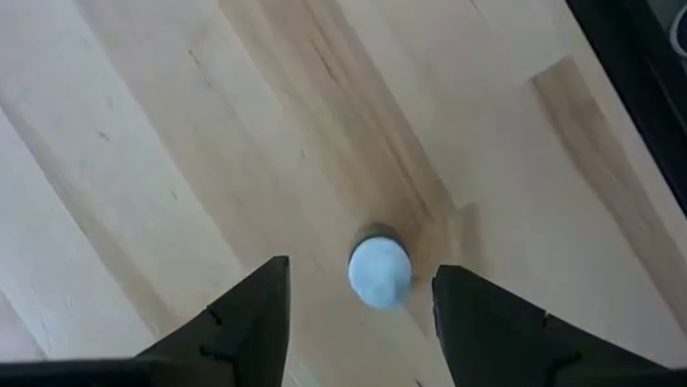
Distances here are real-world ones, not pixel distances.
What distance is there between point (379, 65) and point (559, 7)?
0.06 m

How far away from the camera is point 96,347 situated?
0.16m

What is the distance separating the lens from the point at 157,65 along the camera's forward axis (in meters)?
0.15

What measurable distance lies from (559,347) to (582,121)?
105mm

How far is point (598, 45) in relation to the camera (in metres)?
0.14

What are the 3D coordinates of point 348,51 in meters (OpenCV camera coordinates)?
(0.002, -0.048, 0.144)

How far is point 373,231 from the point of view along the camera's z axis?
14.9 cm

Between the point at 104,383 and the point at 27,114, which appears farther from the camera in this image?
the point at 27,114

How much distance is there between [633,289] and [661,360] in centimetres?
2.9

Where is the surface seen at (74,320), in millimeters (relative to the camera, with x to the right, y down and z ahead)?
(-106, 50, 158)

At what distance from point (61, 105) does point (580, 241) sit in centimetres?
19.3

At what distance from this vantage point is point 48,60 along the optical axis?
147 mm

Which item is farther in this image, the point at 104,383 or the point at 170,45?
the point at 170,45

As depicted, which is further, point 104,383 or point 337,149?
point 337,149

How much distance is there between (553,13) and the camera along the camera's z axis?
0.14m

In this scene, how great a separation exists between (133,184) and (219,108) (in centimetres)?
4.3

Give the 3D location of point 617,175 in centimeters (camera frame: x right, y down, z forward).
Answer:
(9.4, -0.6, 14.6)

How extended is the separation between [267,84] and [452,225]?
0.08m

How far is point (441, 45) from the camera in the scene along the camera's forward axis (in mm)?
143

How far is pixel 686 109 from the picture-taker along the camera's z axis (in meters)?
0.14

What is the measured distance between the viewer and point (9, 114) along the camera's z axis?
0.15 m
